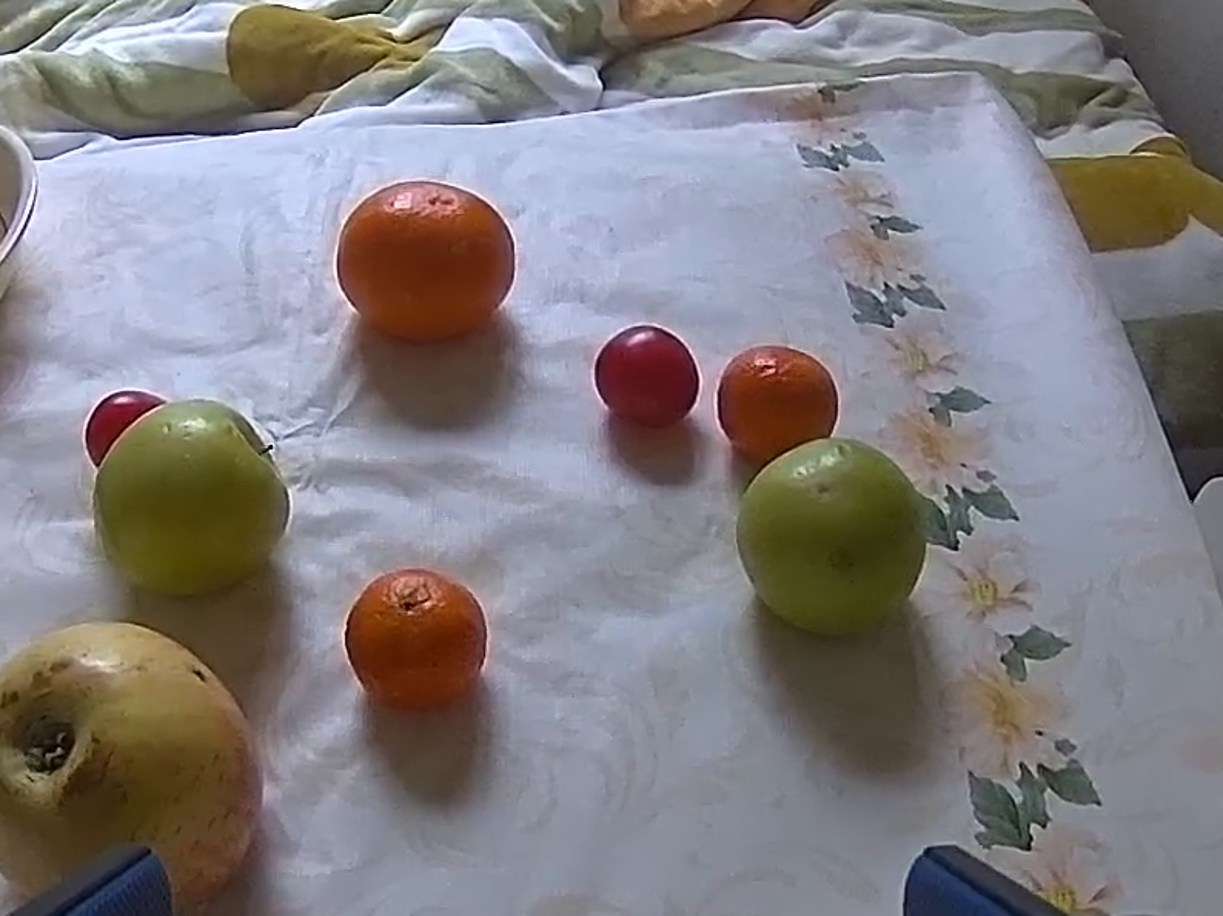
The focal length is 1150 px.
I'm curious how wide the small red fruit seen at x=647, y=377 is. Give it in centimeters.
3.1 centimeters
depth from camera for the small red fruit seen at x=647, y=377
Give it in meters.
0.338 meters
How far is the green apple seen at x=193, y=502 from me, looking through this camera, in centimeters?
28.5 centimeters
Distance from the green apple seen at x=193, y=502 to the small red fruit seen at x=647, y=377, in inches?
5.5 inches
